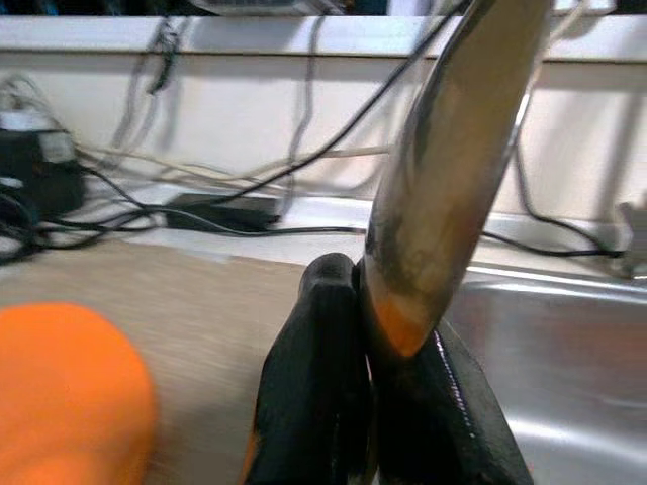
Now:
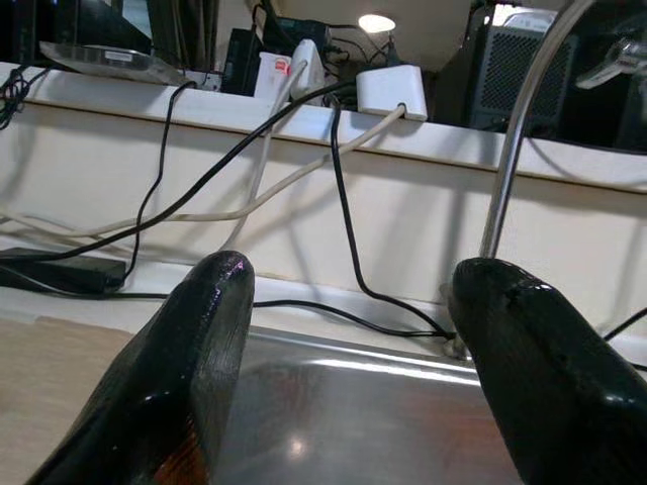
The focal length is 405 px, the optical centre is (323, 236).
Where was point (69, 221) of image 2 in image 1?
[222, 165]
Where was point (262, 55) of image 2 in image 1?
out of view
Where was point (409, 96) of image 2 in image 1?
out of view
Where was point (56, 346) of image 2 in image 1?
[257, 280]
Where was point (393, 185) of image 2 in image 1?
[553, 96]
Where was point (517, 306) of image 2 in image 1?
on the gripper
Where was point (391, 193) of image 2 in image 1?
[550, 105]
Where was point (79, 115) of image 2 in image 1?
[219, 59]
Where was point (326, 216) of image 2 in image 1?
hidden
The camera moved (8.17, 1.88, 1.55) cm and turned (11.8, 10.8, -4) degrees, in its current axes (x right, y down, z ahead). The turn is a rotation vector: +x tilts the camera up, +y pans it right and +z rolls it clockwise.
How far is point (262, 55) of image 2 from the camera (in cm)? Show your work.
In image 1: out of view, so can't triangulate
Estimated depth ≈ 48.6 cm
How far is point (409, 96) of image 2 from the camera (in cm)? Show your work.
In image 1: out of view, so can't triangulate
Estimated depth ≈ 39.7 cm
